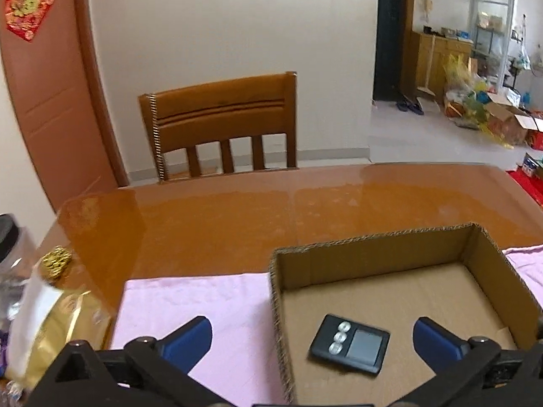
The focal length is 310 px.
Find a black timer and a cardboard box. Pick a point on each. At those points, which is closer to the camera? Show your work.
Black timer: pixel (352, 345), depth: about 27.9 cm
Cardboard box: pixel (447, 275), depth: about 36.0 cm
Comparison: 27.9 < 36.0
Closer to the camera: black timer
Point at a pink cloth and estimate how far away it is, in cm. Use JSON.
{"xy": [240, 367], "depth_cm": 28.5}
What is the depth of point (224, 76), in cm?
165.0
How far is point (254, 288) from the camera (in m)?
0.357
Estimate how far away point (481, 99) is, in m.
2.722
